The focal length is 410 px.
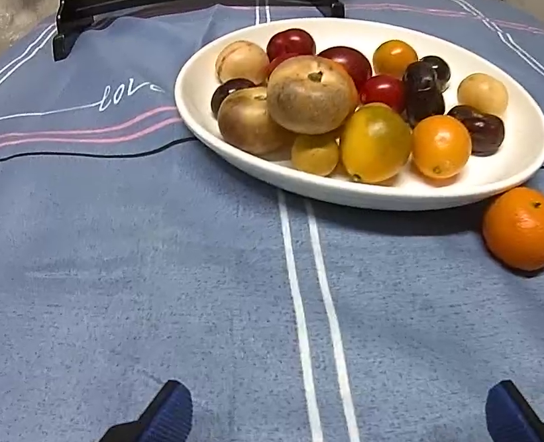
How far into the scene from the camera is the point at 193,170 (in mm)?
234

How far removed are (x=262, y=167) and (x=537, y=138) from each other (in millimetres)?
180

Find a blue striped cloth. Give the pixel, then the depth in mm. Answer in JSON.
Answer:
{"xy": [139, 281], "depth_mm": 178}

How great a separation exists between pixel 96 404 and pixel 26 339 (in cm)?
5.1

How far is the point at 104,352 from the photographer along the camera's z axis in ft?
0.502

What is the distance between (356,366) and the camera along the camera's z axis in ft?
0.483

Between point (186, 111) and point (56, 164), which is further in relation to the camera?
point (56, 164)

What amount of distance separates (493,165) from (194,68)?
211 mm

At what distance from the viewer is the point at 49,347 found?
15.3 cm

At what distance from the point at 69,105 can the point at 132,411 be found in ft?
0.871

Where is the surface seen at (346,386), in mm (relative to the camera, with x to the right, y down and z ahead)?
(27, 61, 142)

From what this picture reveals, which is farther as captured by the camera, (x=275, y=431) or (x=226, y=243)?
(x=226, y=243)

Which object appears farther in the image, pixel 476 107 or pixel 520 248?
pixel 476 107

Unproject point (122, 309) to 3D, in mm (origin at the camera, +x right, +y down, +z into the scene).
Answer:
(-66, 37, 168)

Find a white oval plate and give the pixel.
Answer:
(527, 154)

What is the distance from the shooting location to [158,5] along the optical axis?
50.4 cm

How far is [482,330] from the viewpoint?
156mm

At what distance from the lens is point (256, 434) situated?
12.9 centimetres

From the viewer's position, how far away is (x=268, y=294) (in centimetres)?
17.3
